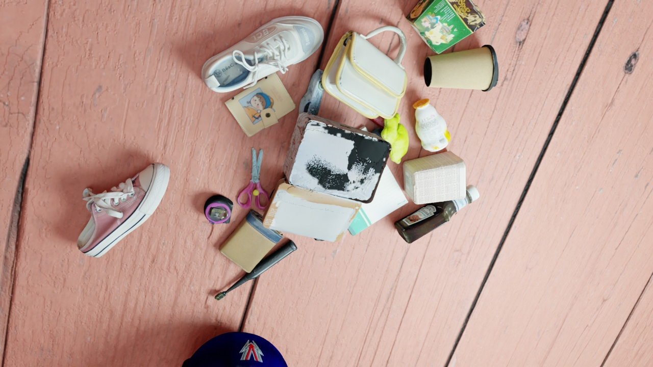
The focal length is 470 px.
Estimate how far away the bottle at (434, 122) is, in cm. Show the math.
Edge pixels: (419, 100), (440, 150)
True size across the view ≈ 11.4 cm
Size in pixels = √((440 - 419)² + (150 - 100)²) = 54 px
Distance from the camera = focal length × true size / size in pixels = 470 × 11.4 / 54 = 99.2 cm
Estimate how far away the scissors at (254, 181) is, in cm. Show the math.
Edge pixels: (261, 149), (243, 208)
True size across the view ≈ 12.8 cm
Size in pixels = √((261 - 243)² + (208 - 149)²) = 62 px
Distance from the camera = focal length × true size / size in pixels = 470 × 12.8 / 62 = 97.0 cm
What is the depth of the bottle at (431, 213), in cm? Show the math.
Edge pixels: (399, 234), (477, 189)
True size across the view ≈ 20.2 cm
Size in pixels = √((477 - 399)² + (234 - 189)²) = 90 px
Distance from the camera = focal length × true size / size in pixels = 470 × 20.2 / 90 = 105.5 cm
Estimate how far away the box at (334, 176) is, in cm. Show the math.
Edge pixels: (346, 125), (309, 237)
True size across the view ≈ 23.1 cm
Size in pixels = √((346 - 309)² + (237 - 125)²) = 118 px
Distance from the camera = focal length × true size / size in pixels = 470 × 23.1 / 118 = 92.0 cm
